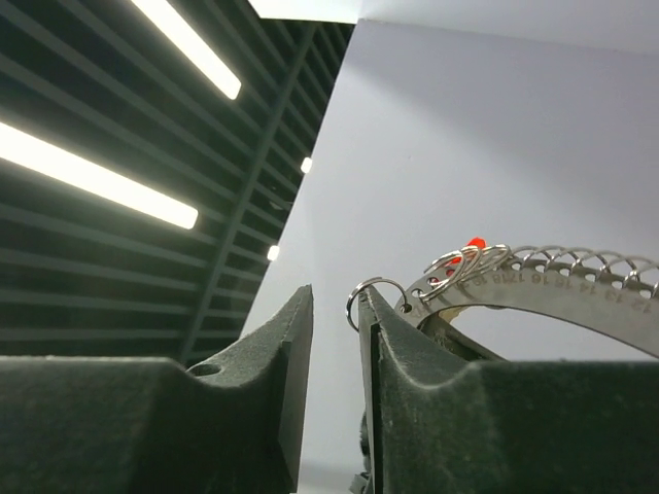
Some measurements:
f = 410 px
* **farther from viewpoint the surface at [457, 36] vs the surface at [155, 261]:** surface at [155, 261]
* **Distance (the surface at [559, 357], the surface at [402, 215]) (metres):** 0.381
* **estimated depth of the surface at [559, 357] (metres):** 0.688
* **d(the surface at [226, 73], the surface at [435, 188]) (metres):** 1.632
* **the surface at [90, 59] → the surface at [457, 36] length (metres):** 1.311
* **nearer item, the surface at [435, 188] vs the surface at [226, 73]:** surface at [435, 188]
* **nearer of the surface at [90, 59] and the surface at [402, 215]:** surface at [402, 215]
